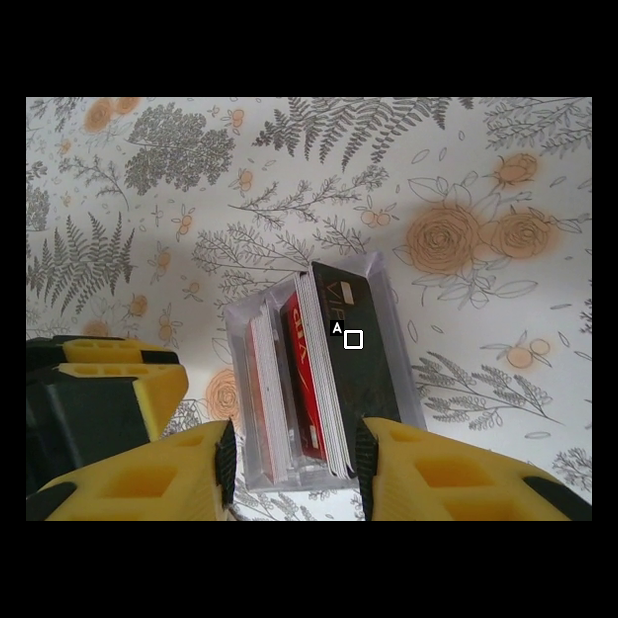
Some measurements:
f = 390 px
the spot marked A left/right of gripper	Right
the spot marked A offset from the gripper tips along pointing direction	3.2 in
